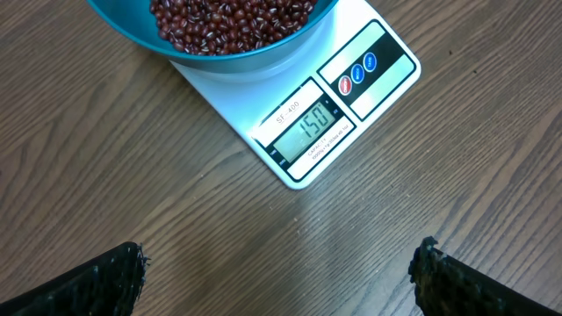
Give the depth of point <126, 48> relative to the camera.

252 mm

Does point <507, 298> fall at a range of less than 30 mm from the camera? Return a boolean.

false

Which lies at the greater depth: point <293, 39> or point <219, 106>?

point <219, 106>

